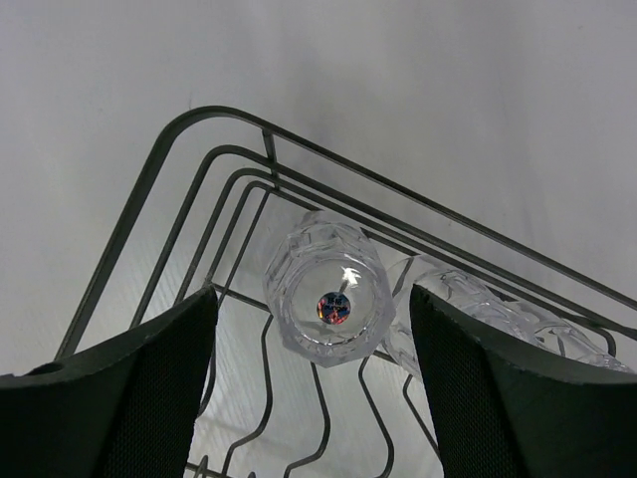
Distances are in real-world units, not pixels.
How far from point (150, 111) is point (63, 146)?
5.5 cm

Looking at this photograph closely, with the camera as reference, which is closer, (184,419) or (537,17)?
(184,419)

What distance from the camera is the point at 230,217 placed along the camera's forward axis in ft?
0.764

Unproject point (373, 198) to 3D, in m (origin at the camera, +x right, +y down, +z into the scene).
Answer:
(0.035, -0.025, 0.237)

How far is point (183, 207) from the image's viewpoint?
231 mm

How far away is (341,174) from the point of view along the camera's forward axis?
0.766 ft

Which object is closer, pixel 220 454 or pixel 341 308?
pixel 341 308

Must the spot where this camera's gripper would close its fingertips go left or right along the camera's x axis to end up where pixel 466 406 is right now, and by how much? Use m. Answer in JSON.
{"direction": "right", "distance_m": 0.037}

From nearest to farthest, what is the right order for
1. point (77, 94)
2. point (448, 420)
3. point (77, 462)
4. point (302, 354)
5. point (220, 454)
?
point (77, 462) < point (448, 420) < point (302, 354) < point (77, 94) < point (220, 454)

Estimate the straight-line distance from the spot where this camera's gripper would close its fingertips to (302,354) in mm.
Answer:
24

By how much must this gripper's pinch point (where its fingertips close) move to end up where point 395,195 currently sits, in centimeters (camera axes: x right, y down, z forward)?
(5.0, -4.8, 8.8)

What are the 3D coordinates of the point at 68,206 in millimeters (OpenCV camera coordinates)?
(-146, -20, 227)

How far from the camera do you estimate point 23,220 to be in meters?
0.227

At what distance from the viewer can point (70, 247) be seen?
23.0 centimetres

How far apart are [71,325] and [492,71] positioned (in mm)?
295

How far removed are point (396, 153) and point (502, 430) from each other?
18.5 centimetres

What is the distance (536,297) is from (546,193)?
0.219 feet

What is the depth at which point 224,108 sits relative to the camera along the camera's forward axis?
0.726ft

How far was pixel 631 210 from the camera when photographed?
249mm

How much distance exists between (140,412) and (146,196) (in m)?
0.166

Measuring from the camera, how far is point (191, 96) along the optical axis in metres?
0.222

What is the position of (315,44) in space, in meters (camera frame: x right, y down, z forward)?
(-0.001, -0.112, 0.222)

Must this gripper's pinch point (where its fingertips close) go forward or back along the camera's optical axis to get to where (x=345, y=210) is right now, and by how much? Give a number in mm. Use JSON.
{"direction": "forward", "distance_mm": 84}

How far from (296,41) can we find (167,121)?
8.7cm

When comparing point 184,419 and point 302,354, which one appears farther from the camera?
point 302,354

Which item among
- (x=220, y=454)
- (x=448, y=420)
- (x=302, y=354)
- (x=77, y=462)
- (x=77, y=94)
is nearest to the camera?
(x=77, y=462)

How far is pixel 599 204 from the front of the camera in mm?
247
